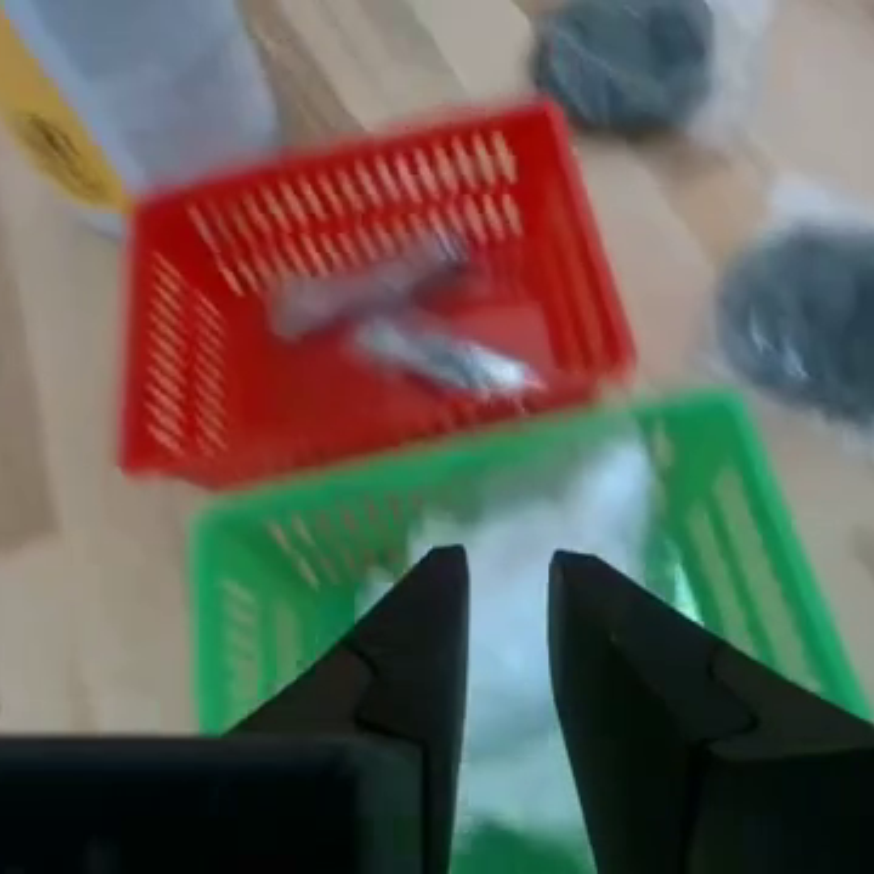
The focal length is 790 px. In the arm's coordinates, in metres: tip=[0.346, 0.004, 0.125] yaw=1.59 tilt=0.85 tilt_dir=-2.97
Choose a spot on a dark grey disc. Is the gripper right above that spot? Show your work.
Dark grey disc: pixel (872, 331)
Going straight down, the gripper lands at: (537, 677)
Gap right in the image ~ 0.114 m
Gap up in the image ~ 0.118 m
Image right, in the arm's axes = (cos(yaw), sin(yaw)) = (cos(1.59), sin(1.59)) = (-0.019, 1.000)
Image up, in the arm's axes = (-sin(yaw), cos(yaw)) = (-1.000, -0.019)
Move = gap right * image right + gap up * image up = 0.114 * (-0.019, 1.000) + 0.118 * (-1.000, -0.019) = (-0.120, 0.112) m
Target = tip + move = (0.346, 0.004) + (-0.120, 0.112) = (0.226, 0.116) m
Distance to move = sqrt((-0.120)**2 + 0.112**2) = 0.164 m
Lined up (within 0.02 m)? 0.164 >= 0.02, so no
